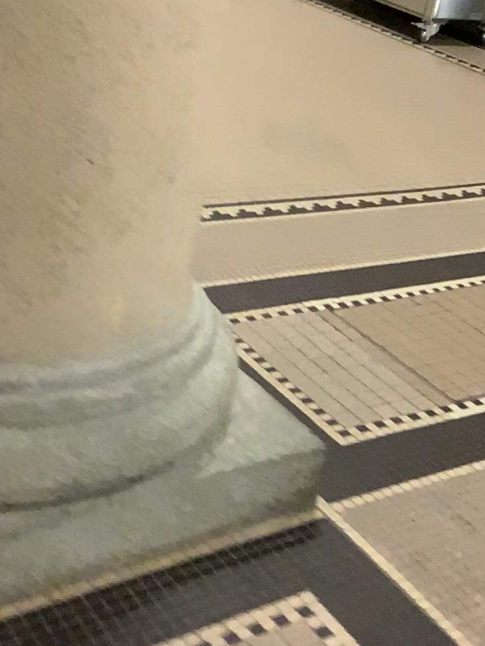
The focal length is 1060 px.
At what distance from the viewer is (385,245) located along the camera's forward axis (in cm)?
261

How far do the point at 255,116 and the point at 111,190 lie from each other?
2.26m

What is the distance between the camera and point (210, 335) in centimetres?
156

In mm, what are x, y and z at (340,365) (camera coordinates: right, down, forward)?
(185, 79, 1999)

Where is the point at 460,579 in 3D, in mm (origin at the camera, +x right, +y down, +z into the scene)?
(305, 359, 1485)

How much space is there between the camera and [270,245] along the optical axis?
98.1 inches

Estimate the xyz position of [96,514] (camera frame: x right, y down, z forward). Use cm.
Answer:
(-18, 24, 135)

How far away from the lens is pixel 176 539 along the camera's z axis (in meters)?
1.43

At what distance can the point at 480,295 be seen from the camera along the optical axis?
2.42 metres

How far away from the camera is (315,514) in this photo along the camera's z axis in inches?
61.8

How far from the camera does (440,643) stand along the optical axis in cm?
136

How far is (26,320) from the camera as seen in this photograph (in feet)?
4.20

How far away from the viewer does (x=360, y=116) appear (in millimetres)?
3656

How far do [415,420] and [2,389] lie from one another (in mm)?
830

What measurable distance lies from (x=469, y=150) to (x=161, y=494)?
2.40 m
